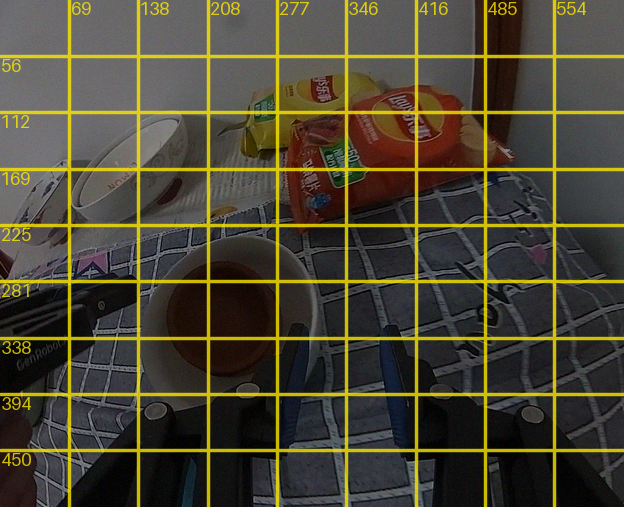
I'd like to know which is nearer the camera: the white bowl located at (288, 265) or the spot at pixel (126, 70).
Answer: The white bowl located at (288, 265)
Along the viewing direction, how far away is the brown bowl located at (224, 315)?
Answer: ~200 mm
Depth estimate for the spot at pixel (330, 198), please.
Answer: ~237 mm
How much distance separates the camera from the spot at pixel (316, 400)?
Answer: ~172 mm
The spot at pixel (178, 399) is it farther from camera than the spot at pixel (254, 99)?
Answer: No
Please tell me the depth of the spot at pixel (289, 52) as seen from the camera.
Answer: ~365 mm
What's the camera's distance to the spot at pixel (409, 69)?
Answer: ~390 mm
